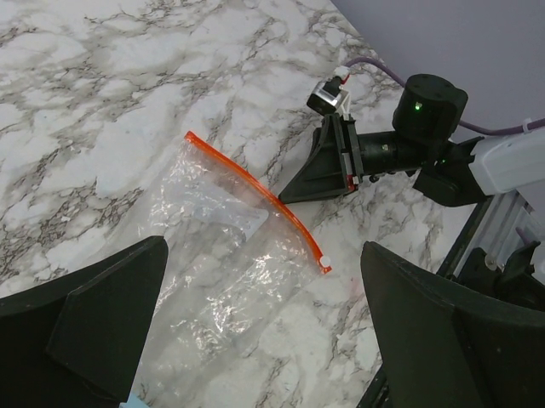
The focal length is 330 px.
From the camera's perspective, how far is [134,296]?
0.382 feet

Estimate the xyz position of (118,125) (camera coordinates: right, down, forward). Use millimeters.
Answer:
(-197, -105, 418)

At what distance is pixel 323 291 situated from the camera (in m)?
0.452

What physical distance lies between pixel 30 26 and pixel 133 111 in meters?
0.161

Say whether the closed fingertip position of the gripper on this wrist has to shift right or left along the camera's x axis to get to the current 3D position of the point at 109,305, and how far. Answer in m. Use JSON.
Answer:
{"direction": "left", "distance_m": 0.043}

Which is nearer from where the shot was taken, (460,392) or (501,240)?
(460,392)

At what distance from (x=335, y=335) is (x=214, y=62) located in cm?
43.5

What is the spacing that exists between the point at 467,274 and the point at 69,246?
593 mm

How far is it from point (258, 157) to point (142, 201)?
17.3cm

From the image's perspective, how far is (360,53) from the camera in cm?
66.5

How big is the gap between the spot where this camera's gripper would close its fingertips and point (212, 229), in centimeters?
28.1

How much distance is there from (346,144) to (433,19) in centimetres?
39.5

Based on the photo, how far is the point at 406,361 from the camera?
9.6cm

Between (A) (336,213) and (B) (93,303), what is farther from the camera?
(A) (336,213)

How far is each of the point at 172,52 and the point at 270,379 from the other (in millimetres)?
465

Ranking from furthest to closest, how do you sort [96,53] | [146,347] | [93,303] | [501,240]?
[501,240], [96,53], [146,347], [93,303]

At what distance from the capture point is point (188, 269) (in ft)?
1.288

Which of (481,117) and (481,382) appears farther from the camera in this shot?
(481,117)

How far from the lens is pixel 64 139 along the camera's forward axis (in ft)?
1.266

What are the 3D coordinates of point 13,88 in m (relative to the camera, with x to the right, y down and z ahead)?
(-0.304, -0.139, 0.383)

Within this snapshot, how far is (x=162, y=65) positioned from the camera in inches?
18.63

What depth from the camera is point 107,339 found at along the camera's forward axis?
9.8 cm

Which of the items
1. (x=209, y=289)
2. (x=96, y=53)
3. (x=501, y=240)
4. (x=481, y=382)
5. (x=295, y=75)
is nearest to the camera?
(x=481, y=382)

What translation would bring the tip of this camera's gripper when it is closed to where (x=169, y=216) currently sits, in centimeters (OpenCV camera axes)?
(-12.2, -0.9, 25.5)

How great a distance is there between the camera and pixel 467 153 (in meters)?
0.385

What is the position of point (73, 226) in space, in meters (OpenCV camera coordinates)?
(-0.219, 0.020, 0.360)

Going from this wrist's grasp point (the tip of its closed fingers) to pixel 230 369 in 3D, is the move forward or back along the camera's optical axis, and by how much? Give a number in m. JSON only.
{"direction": "forward", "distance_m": 0.224}
